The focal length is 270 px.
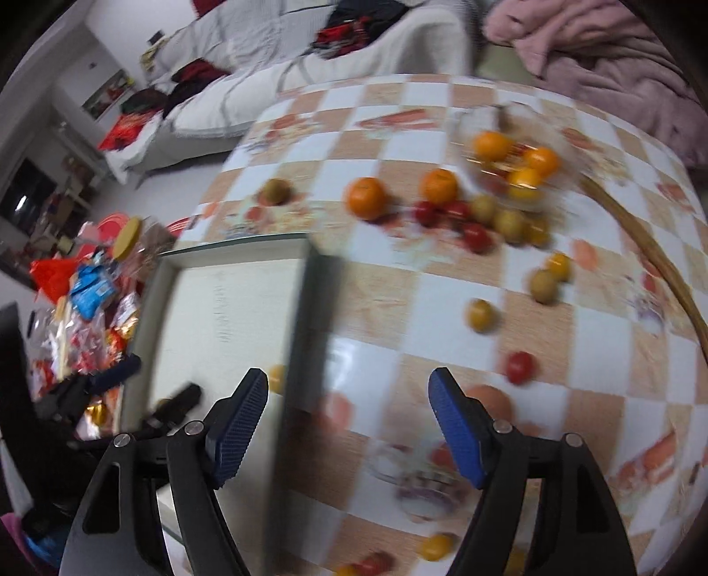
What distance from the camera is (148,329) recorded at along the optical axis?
10.09 inches

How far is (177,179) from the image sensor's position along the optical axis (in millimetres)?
1579

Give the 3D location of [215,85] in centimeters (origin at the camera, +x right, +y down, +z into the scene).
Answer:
(-68.7, -112.9, 94.8)

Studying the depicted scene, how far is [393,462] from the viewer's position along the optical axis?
0.16m

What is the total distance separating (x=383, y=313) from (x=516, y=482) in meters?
0.16

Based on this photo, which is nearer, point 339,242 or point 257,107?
point 339,242

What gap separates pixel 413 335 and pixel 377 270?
0.06 meters

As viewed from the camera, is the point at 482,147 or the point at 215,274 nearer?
the point at 482,147

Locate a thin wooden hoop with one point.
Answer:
(655, 257)

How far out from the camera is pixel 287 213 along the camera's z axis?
10.76 inches

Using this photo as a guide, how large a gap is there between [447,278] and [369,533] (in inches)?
7.95

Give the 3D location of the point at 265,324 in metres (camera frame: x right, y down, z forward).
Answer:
(-0.070, 0.019, 0.226)

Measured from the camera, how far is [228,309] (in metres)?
0.24

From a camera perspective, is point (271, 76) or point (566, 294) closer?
point (566, 294)

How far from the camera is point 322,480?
169 mm

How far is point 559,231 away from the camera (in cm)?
18.0

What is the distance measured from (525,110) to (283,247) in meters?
0.28

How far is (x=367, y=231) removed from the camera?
0.769ft
